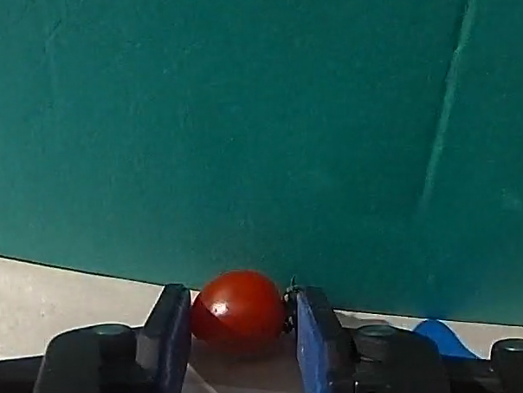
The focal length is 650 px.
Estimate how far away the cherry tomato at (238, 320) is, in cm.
15.9
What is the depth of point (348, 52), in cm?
12.4
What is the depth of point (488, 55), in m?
0.120
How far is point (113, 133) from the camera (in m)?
0.146
